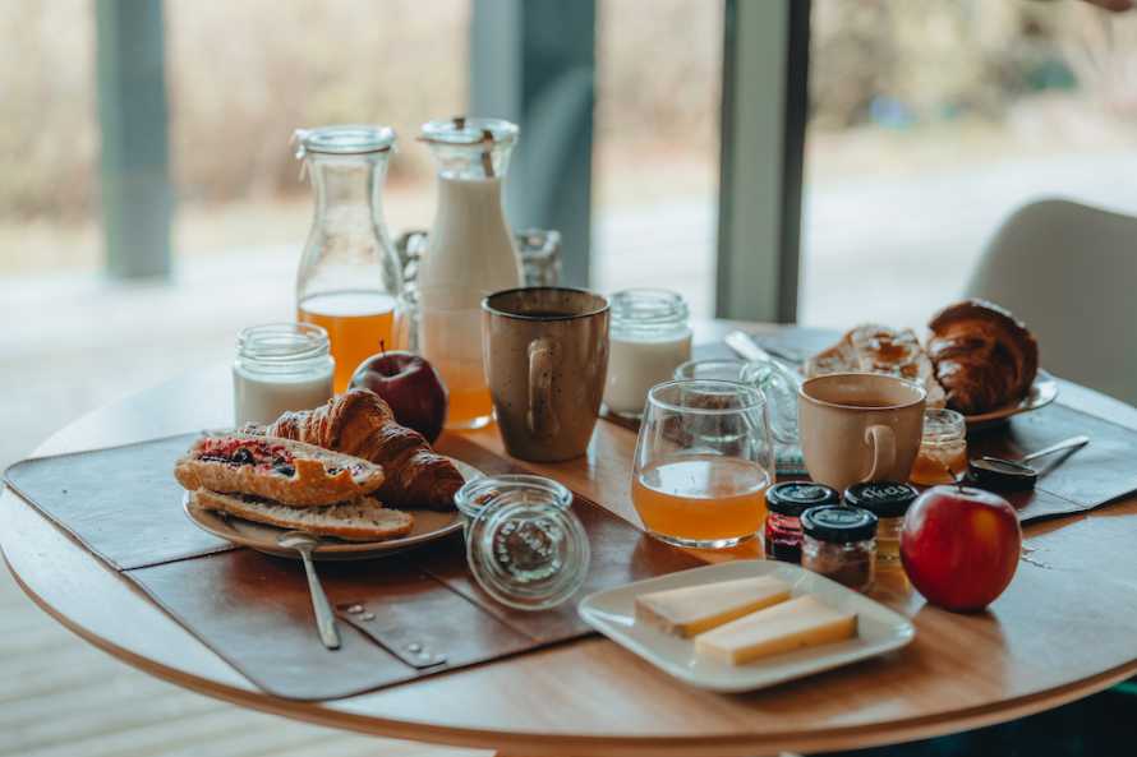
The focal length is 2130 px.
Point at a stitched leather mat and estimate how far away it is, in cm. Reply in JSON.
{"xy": [277, 587], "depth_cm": 135.3}
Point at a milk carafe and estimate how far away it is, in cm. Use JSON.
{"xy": [465, 258], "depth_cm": 169.5}
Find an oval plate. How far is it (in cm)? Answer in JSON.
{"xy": [330, 545], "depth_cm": 136.4}
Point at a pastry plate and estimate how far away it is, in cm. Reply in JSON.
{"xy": [763, 670], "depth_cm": 123.1}
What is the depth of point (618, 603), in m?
1.31
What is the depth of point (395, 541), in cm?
136.7
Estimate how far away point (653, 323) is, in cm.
170.6
